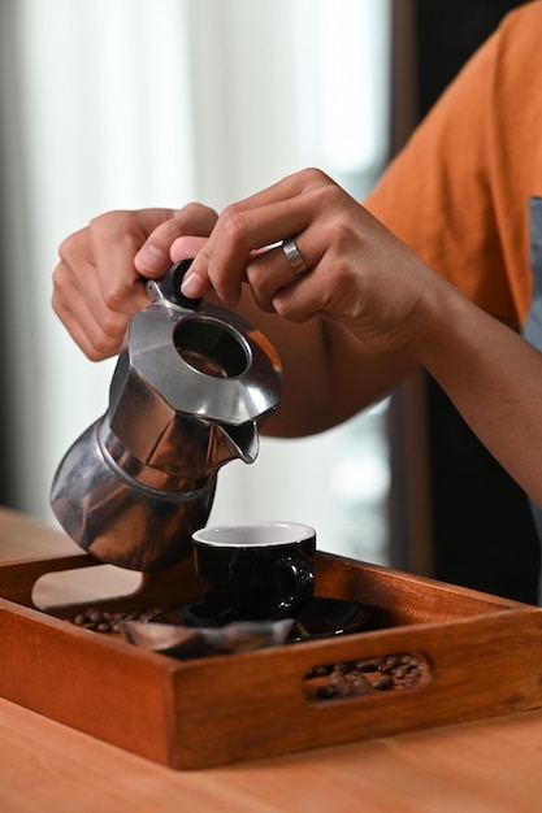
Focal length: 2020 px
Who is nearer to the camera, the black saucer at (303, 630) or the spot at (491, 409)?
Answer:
the black saucer at (303, 630)
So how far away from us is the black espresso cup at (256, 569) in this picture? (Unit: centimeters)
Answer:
approximately 102.5 cm
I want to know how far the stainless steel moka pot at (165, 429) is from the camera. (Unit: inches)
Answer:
approximately 40.4 in
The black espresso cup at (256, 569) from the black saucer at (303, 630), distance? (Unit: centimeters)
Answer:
approximately 3.9 cm
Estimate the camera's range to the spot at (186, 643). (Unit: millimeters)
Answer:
approximately 935 mm
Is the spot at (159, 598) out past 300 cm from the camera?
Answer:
no
